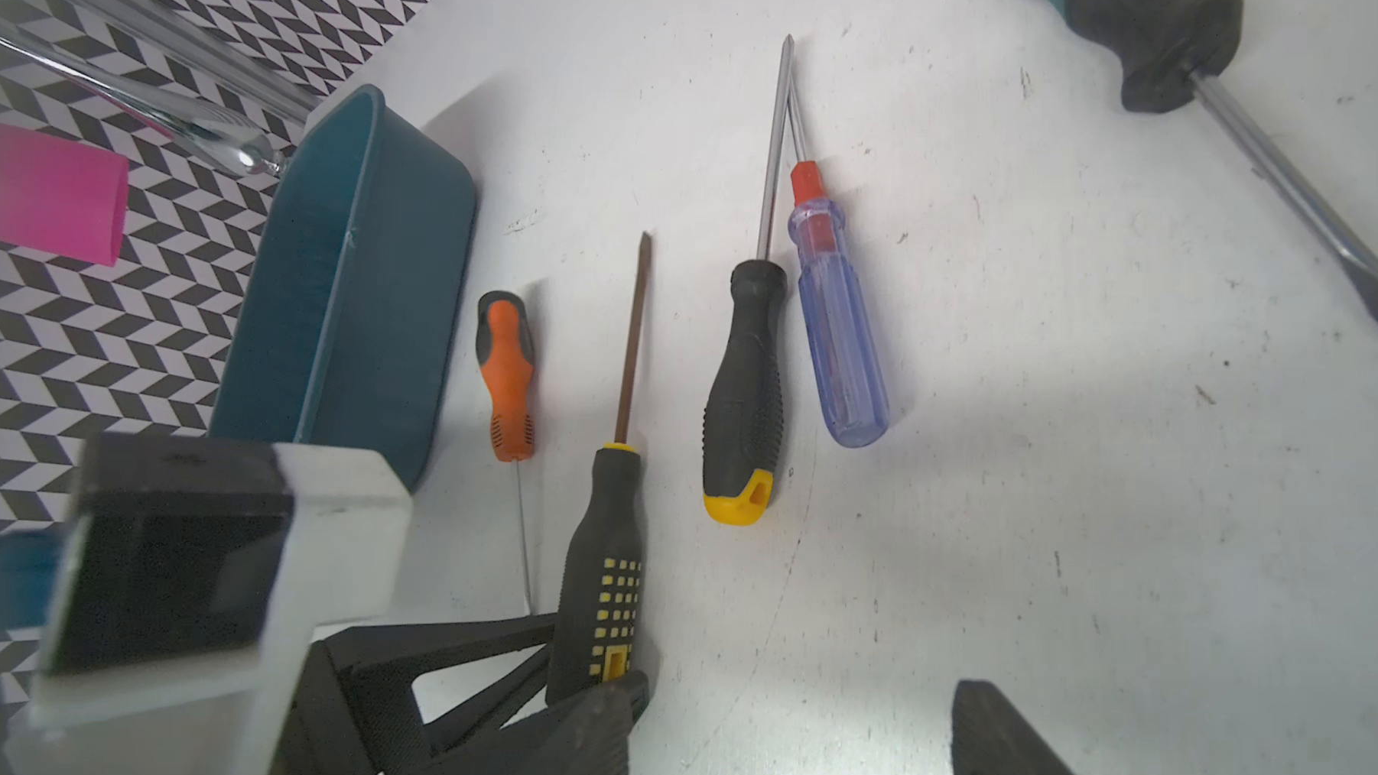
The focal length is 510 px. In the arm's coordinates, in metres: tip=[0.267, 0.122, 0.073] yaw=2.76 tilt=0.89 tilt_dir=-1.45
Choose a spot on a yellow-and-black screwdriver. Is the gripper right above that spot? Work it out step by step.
Yellow-and-black screwdriver: pixel (605, 552)
Spot straight below the gripper: (885, 656)
Gap right in the image ~ -0.097 m
Gap up in the image ~ 0.027 m
Image right, in the arm's axes = (cos(yaw), sin(yaw)) = (cos(2.76), sin(2.76)) = (-0.928, 0.372)
Image up, in the arm's axes = (-sin(yaw), cos(yaw)) = (-0.372, -0.928)
Move = gap right * image right + gap up * image up = -0.097 * (-0.928, 0.372) + 0.027 * (-0.372, -0.928) = (0.080, -0.061) m
New position = tip + move = (0.267, 0.122) + (0.080, -0.061) = (0.347, 0.061) m
Distance to move = sqrt(0.080**2 + (-0.061)**2) = 0.101 m
Lined up (within 0.02 m)? 0.101 >= 0.02, so no
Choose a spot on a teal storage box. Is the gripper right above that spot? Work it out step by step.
Teal storage box: pixel (345, 329)
Spot straight below the gripper: (885, 656)
Gap right in the image ~ -0.255 m
Gap up in the image ~ 0.131 m
Image right, in the arm's axes = (cos(yaw), sin(yaw)) = (cos(2.76), sin(2.76)) = (-0.928, 0.372)
Image up, in the arm's axes = (-sin(yaw), cos(yaw)) = (-0.372, -0.928)
Move = gap right * image right + gap up * image up = -0.255 * (-0.928, 0.372) + 0.131 * (-0.372, -0.928) = (0.188, -0.216) m
New position = tip + move = (0.267, 0.122) + (0.188, -0.216) = (0.455, -0.094) m
Distance to move = sqrt(0.188**2 + (-0.216)**2) = 0.286 m
Lined up (within 0.02 m)? 0.286 >= 0.02, so no
